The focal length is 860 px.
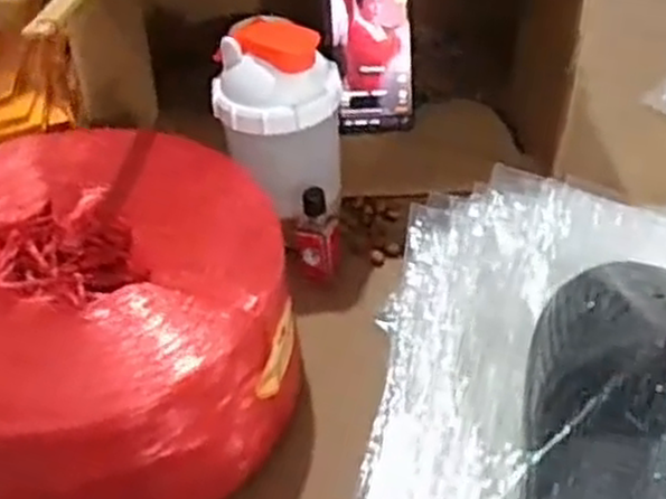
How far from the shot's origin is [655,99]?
2.760ft

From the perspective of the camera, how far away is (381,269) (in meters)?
0.719

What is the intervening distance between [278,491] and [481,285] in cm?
19.1

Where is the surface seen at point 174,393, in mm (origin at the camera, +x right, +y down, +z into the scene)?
(-88, 79, 507)

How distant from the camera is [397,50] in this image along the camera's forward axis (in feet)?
2.594

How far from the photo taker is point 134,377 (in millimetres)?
500

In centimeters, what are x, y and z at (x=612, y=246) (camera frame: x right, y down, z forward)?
(20.6, -0.3, 61.8)

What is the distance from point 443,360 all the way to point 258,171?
225 mm

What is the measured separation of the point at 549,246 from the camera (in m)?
0.615

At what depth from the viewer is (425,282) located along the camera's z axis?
61.0 centimetres

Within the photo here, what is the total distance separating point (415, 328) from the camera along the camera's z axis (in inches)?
22.94

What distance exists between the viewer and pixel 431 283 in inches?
23.93

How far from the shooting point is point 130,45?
756mm

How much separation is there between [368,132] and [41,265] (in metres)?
0.346

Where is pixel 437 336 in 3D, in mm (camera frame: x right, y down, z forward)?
(70, 55, 573)
